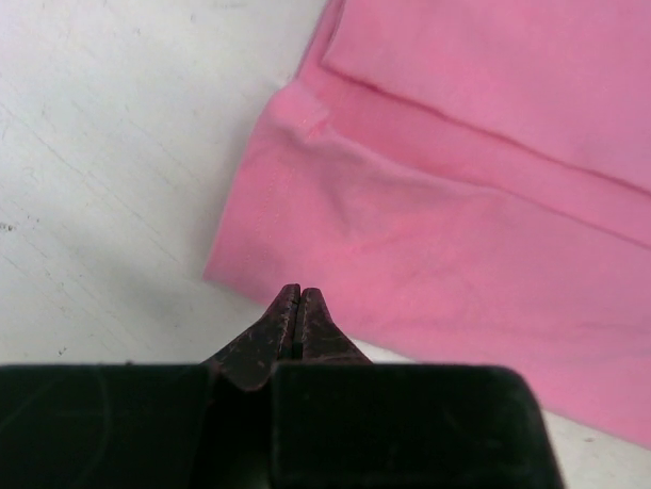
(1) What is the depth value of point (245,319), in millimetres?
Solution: 196mm
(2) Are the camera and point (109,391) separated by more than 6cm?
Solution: no
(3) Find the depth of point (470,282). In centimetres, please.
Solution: 16.3cm
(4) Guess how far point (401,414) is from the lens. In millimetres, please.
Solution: 32mm
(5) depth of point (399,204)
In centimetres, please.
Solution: 15.8cm
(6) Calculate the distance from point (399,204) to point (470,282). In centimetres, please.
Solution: 4.2cm
